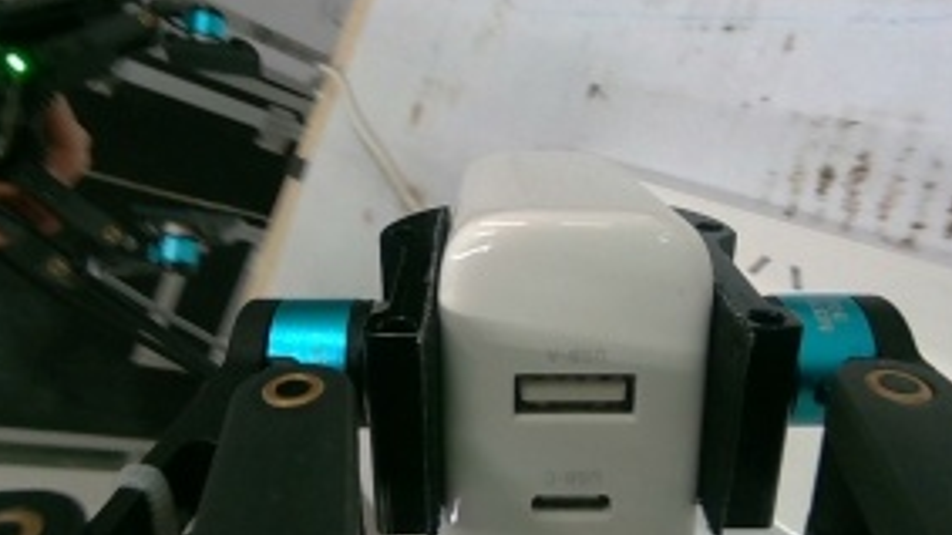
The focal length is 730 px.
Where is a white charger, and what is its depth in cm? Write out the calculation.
Position in the image: (576, 267)
Edge pixels: (445, 388), (701, 388)
Size in the image = 701 - 445 = 256 px
Actual size ≈ 2.9 cm
Depth = focal length · actual size / size in the image = 730 · 2.9 / 256 = 8.3 cm
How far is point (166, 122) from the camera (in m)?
1.673
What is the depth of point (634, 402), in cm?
8.2
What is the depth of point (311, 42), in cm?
198.7
